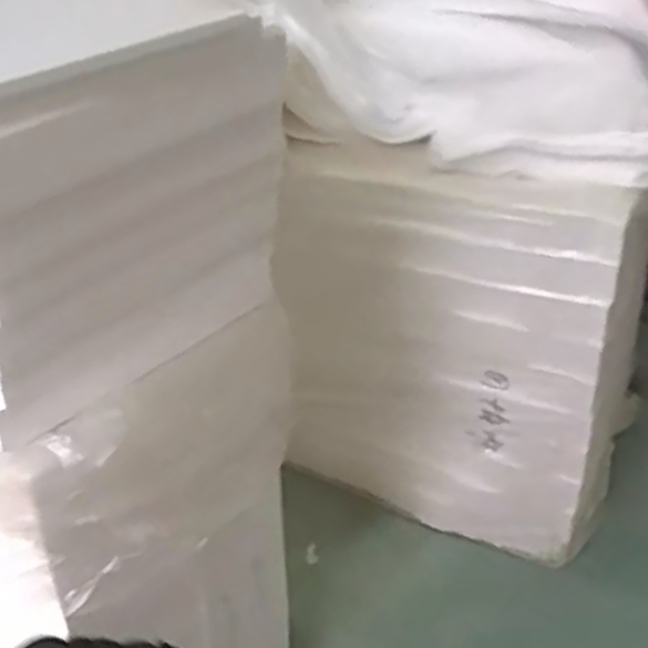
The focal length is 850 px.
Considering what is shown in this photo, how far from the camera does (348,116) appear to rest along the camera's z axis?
157.1 cm

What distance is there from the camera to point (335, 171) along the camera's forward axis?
1576 millimetres

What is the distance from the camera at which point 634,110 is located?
151.6cm

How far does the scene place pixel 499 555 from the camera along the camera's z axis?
1841 mm

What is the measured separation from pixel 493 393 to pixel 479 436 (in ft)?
0.35

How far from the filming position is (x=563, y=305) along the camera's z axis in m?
1.50

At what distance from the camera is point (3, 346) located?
77.4cm

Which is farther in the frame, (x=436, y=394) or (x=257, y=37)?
(x=436, y=394)

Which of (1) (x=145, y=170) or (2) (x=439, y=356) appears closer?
(1) (x=145, y=170)

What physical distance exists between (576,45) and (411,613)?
3.761ft

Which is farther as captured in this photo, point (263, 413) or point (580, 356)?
point (580, 356)

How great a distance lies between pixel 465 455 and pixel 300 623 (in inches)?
19.01

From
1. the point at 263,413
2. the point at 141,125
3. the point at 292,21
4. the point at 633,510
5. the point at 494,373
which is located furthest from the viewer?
the point at 633,510

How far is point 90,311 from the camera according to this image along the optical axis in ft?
2.78

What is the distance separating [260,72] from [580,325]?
88.0 cm

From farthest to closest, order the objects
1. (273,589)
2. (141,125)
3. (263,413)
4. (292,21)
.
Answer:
(292,21) → (273,589) → (263,413) → (141,125)

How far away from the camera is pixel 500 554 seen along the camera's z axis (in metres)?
1.84

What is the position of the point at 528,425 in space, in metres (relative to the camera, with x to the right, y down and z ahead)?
(0.383, 0.191, 1.676)

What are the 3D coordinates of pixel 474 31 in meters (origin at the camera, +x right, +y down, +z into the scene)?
(0.263, -0.513, 1.512)

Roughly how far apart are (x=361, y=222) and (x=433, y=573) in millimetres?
784

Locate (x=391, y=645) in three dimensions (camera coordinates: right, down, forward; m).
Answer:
(0.132, 0.646, 1.777)

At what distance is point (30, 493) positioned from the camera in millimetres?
817

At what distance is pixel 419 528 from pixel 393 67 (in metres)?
0.98
